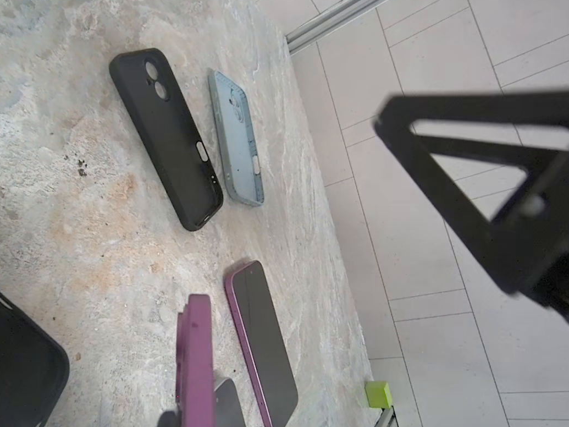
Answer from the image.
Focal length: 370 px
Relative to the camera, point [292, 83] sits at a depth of 0.778 m.
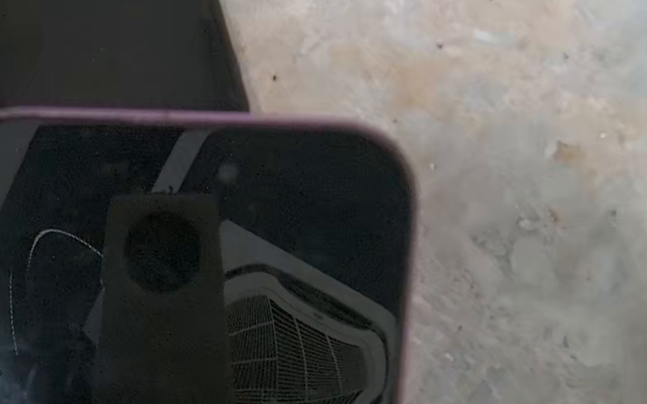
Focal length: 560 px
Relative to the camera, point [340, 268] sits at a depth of 0.086 m.
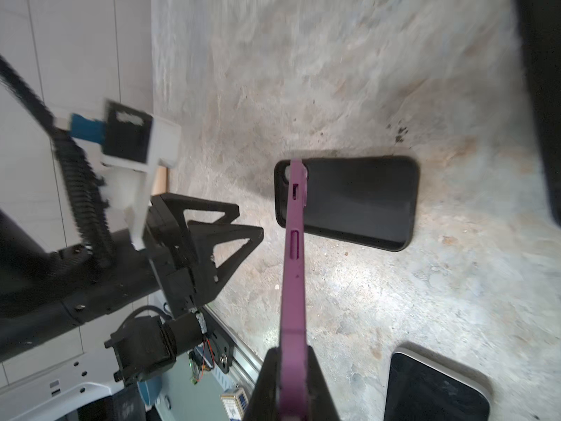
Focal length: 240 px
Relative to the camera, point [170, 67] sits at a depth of 0.453 m.
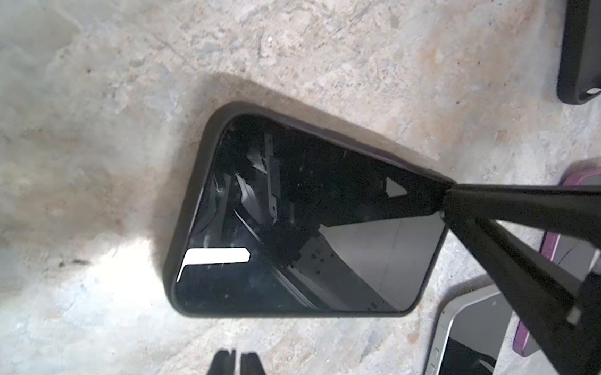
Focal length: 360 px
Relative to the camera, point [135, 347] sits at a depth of 0.129 m.
